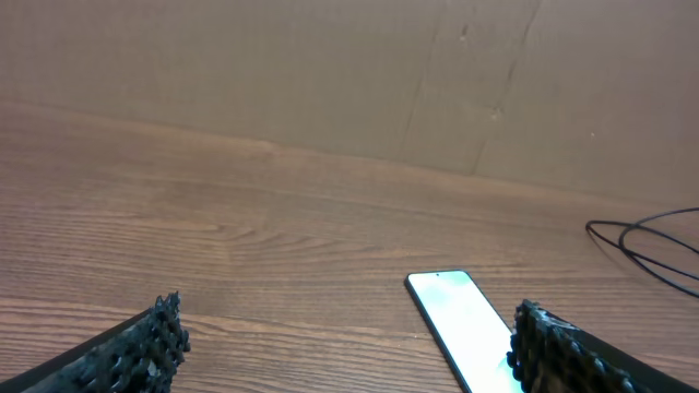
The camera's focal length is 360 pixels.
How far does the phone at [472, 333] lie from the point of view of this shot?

Somewhere near 31.4cm.

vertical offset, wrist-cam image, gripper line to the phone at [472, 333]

It's 17.5cm down.

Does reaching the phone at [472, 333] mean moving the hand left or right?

Right, as far as I can tell.

